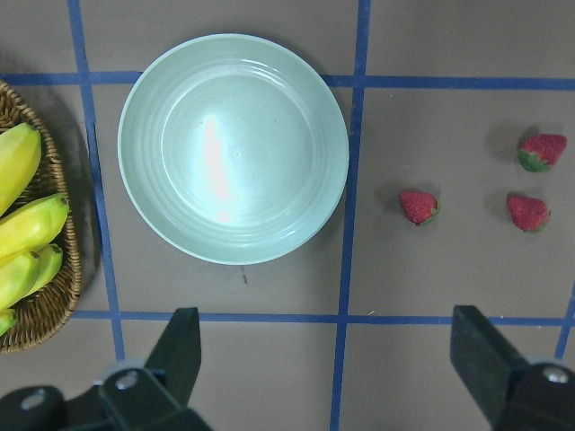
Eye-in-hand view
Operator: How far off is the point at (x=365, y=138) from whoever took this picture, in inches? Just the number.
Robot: 15.0
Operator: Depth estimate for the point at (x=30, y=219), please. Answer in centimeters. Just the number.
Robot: 34.1
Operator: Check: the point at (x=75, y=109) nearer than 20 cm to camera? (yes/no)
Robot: No
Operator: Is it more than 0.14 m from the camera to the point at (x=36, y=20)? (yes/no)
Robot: Yes
